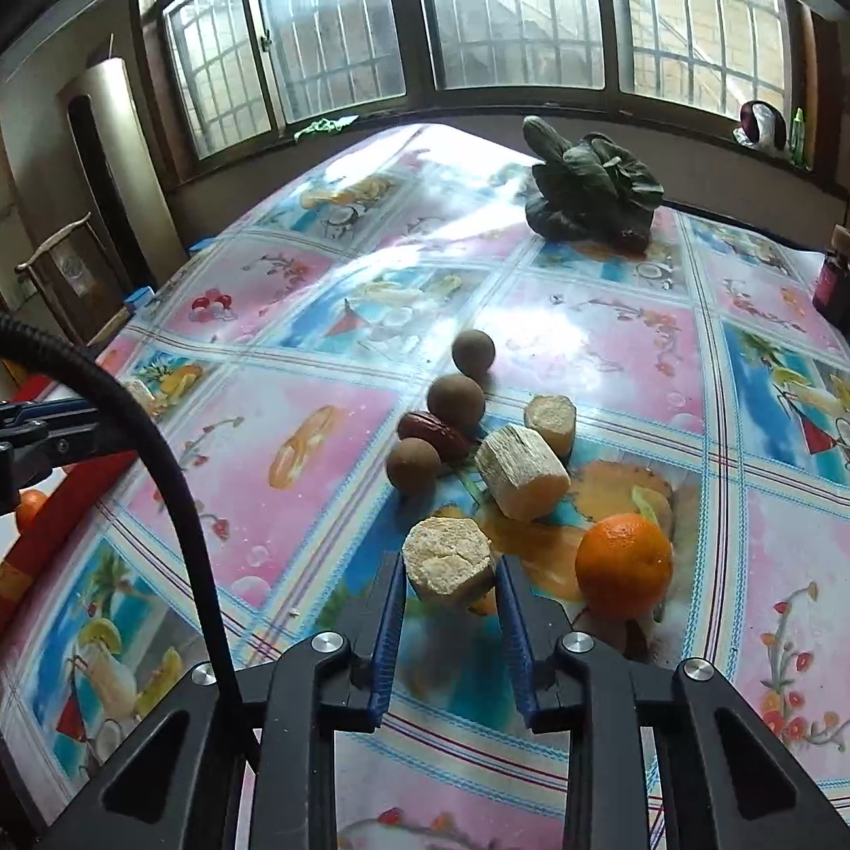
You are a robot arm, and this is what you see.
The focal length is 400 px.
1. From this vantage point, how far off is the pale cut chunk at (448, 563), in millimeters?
116 mm
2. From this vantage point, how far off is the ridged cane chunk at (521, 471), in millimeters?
136 mm
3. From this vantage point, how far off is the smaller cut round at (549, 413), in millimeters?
164 mm
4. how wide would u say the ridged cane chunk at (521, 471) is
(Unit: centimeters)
2.7 cm
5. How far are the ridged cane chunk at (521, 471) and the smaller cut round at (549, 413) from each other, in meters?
0.041 m
